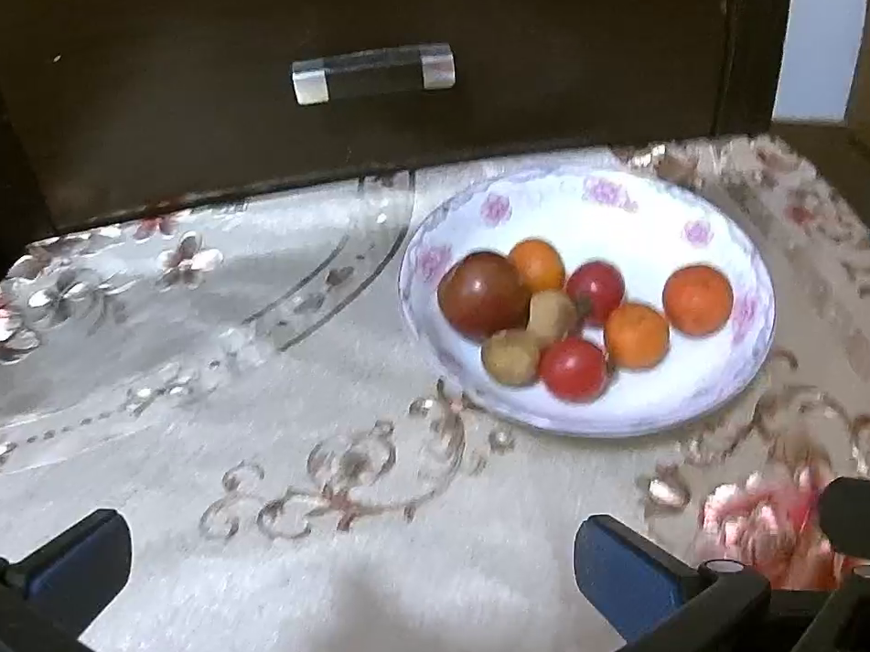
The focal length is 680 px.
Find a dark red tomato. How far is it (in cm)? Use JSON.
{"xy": [572, 367], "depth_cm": 27.1}
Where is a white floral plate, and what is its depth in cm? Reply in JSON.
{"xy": [653, 227], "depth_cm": 33.6}
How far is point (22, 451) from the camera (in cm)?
31.0
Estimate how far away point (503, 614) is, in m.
0.233
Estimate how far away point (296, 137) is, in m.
0.389
